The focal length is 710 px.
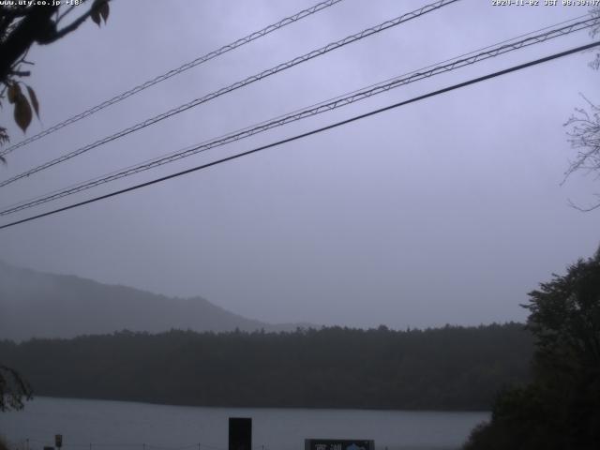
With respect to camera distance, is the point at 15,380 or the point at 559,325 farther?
the point at 559,325

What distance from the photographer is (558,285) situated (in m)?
23.8

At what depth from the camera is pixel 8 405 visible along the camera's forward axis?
773 inches

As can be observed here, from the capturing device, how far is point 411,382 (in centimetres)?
7106

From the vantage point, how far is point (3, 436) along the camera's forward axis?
2712 cm

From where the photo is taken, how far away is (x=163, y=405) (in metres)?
76.7

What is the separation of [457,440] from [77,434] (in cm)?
2174

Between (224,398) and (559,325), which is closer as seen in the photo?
(559,325)

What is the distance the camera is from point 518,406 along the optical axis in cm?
2222

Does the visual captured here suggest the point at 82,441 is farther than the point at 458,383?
No

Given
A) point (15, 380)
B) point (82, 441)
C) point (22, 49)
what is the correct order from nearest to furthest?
point (22, 49) → point (15, 380) → point (82, 441)

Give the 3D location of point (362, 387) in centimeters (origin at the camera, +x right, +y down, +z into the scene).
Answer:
(668, 1742, 7569)

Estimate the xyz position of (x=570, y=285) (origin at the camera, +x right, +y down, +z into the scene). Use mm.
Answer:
(8976, 2007, 23453)

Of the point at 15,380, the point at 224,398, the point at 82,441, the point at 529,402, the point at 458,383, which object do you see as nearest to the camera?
the point at 15,380

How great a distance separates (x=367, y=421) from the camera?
51.5m

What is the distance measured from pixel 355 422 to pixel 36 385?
40.7 m

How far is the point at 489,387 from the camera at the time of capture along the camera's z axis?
57.1 metres

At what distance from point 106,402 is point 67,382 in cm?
790

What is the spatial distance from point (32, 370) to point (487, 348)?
1846 inches

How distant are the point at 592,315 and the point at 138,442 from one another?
84.1 ft

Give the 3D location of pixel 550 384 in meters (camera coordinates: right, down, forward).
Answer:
(7.61, 4.85, 21.45)

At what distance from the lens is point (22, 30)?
10.6ft

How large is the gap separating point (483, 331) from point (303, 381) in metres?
21.1
